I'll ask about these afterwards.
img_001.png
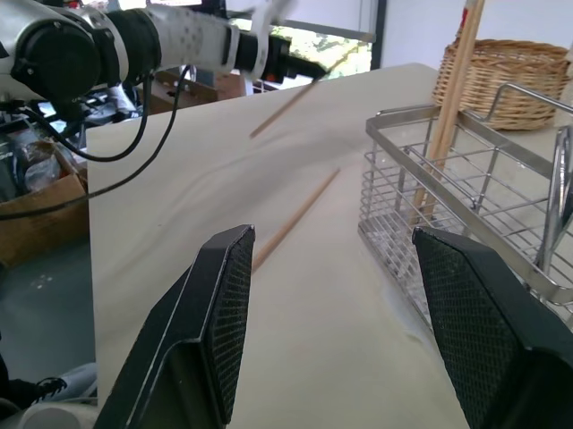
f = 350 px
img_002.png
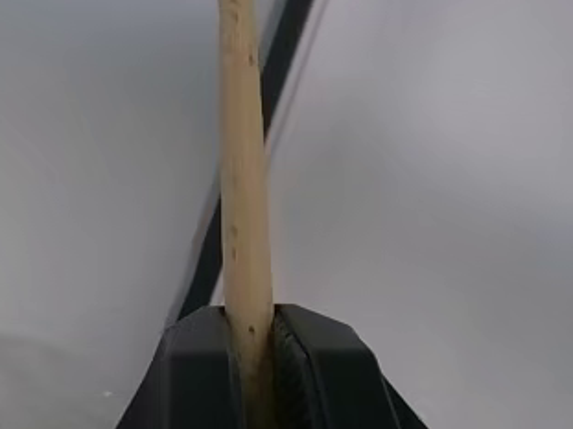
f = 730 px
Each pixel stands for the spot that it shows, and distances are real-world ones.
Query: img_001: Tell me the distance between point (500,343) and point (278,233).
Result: 34.8 cm
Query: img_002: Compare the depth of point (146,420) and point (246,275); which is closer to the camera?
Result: Point (146,420)
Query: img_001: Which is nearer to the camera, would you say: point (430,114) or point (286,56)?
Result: Point (430,114)
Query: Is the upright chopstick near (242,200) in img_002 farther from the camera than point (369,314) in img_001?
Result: No
